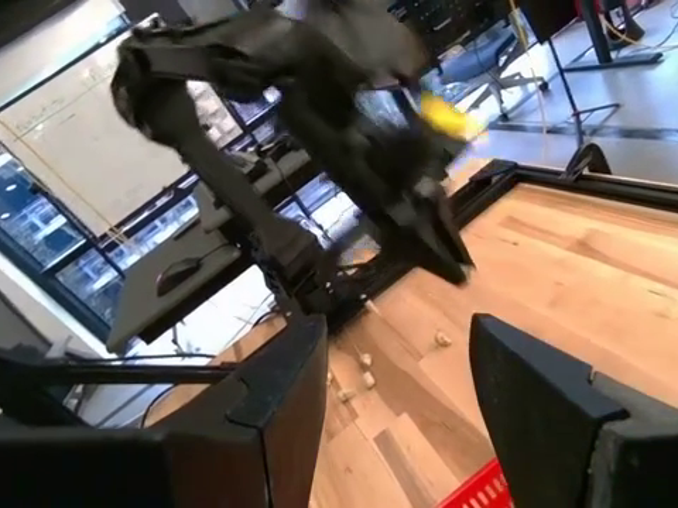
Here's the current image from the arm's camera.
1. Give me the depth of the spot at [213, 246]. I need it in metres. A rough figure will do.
1.14 m
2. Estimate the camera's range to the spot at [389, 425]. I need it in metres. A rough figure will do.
0.47 m
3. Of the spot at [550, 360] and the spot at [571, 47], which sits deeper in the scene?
the spot at [571, 47]
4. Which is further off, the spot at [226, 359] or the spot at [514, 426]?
the spot at [226, 359]
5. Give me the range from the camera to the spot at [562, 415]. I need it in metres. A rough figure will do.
0.06 m
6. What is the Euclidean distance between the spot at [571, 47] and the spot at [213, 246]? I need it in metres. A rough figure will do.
3.60 m
